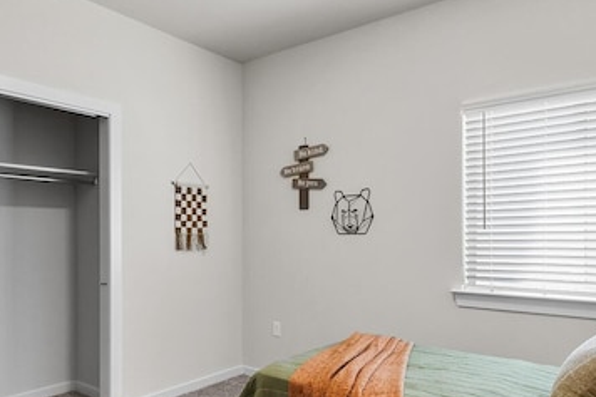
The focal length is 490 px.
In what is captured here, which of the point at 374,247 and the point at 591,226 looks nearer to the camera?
the point at 591,226

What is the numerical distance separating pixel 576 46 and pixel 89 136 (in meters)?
3.42

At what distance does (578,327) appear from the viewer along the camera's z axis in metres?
2.79

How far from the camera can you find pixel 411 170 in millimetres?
3464

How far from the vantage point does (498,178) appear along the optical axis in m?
3.14

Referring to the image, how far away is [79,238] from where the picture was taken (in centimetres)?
392

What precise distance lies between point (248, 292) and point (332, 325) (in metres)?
0.91

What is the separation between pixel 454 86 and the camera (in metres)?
3.31

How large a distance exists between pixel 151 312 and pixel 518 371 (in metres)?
2.50

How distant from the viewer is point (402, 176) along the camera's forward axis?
3.50 meters

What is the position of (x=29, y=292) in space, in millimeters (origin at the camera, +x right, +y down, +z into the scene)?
(-2063, 722, 3599)

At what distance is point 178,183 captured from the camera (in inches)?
152

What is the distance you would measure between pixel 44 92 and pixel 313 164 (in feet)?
6.48

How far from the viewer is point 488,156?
319 cm

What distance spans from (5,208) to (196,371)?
1.93m

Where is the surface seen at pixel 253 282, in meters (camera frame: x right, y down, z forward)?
(-0.40, 0.75, 4.31)

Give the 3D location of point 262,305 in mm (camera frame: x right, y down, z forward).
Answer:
(-322, 949, 4238)

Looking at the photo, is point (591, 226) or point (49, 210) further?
point (49, 210)

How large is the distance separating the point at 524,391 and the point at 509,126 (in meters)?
1.71

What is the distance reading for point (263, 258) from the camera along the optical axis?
13.9ft
